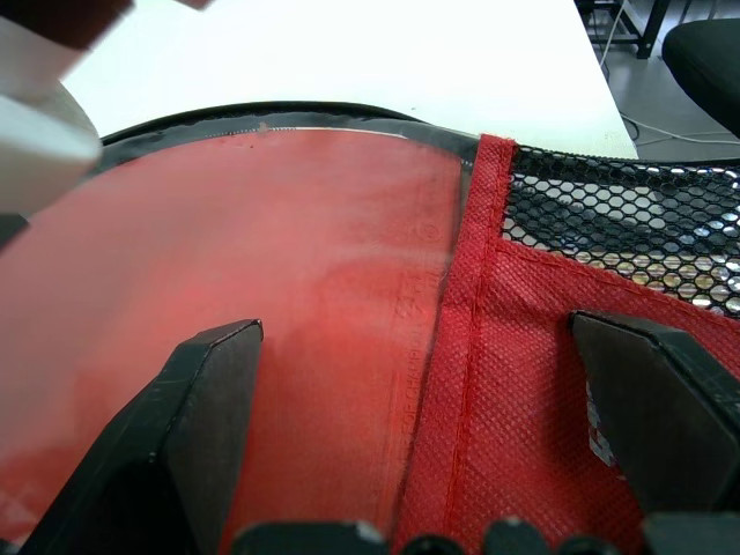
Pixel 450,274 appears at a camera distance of 11.3 cm.
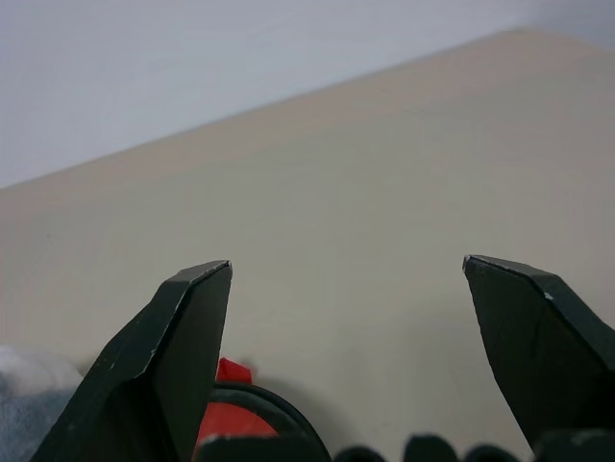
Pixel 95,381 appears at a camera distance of 5.7 cm.
